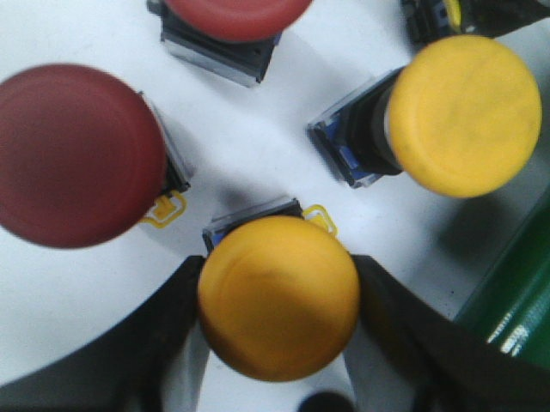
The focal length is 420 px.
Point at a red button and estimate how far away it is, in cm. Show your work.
Position in the image: (82, 154)
Endpoints: (82, 67), (82, 245)
Span in pixels = 245 − 67 = 178 px
True span ≈ 3.6 cm
Distance = focal length × true span / span in pixels = 420 × 3.6 / 178 = 8.5 cm
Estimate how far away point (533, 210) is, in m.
0.126
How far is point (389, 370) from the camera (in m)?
0.086
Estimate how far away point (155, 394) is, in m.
0.070
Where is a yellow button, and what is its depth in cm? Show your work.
Position in the image: (279, 281)
Endpoints: (278, 216), (278, 380)
Span in pixels = 380 − 216 = 164 px
True span ≈ 3.7 cm
Distance = focal length × true span / span in pixels = 420 × 3.7 / 164 = 9.5 cm
